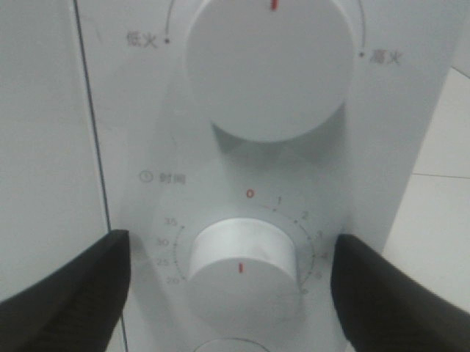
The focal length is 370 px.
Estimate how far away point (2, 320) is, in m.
0.070
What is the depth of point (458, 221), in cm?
32.6
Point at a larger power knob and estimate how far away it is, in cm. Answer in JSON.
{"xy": [267, 66], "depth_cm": 7.6}
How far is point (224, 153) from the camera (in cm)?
10.6
